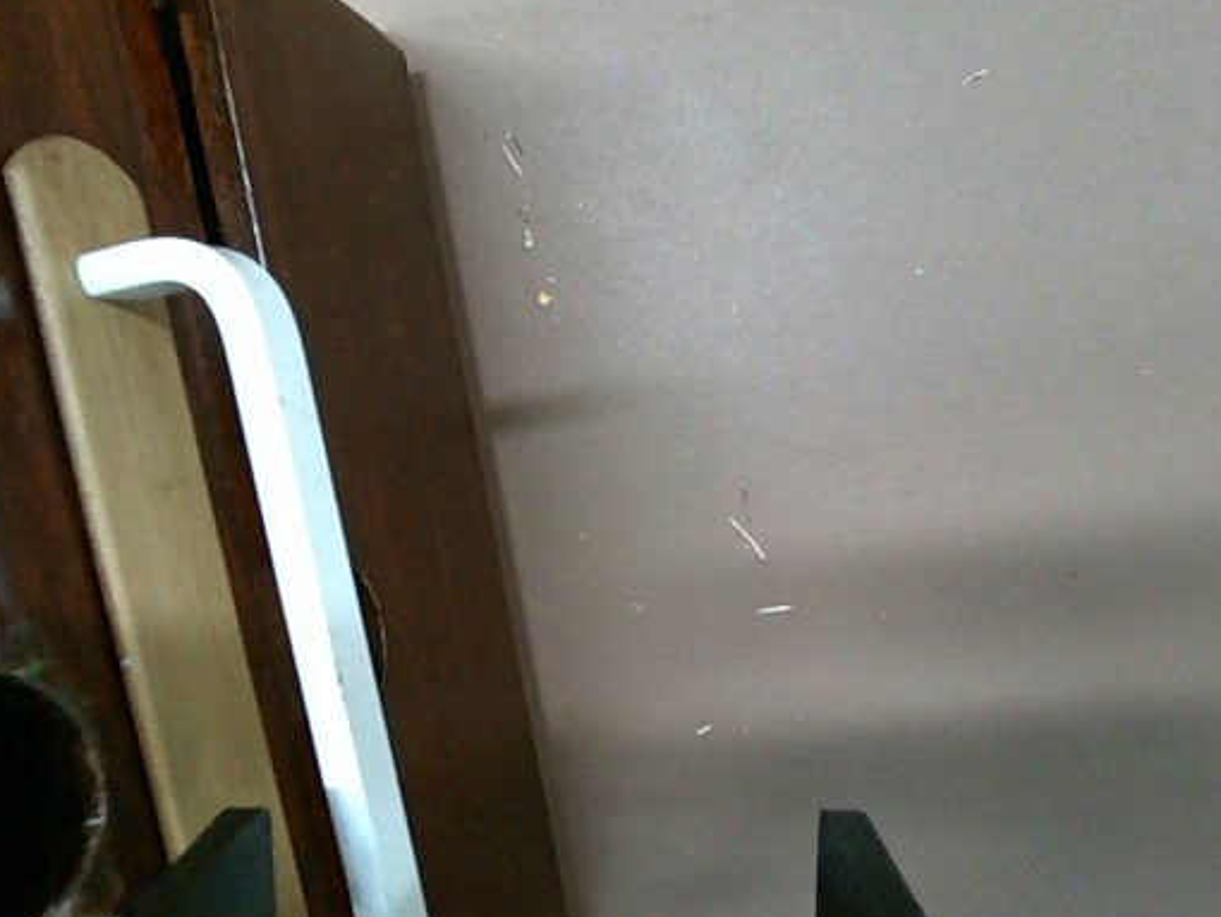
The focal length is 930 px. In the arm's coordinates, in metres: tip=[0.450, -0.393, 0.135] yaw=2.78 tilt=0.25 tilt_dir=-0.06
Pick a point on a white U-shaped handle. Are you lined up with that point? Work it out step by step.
White U-shaped handle: at (290, 618)
Where the gripper would land: (677, 603)
Gap right in the picture ≈ -0.039 m
Gap up in the picture ≈ 0.042 m
Picture right, in the arm's axes = (cos(yaw), sin(yaw)) = (cos(2.78), sin(2.78)) = (-0.935, 0.354)
Picture up, in the arm's axes = (-sin(yaw), cos(yaw)) = (-0.354, -0.935)
Move = gap right × picture right + gap up × picture up = -0.039 × (-0.935, 0.354) + 0.042 × (-0.354, -0.935) = (0.022, -0.053) m
Goal = tip + move = (0.450, -0.393) + (0.022, -0.053) = (0.472, -0.446) m
Length of the move = √(0.022² + (-0.053)²) = 0.057 m
Lined up (within 0.02 m)? 0.057 ≥ 0.02, so no
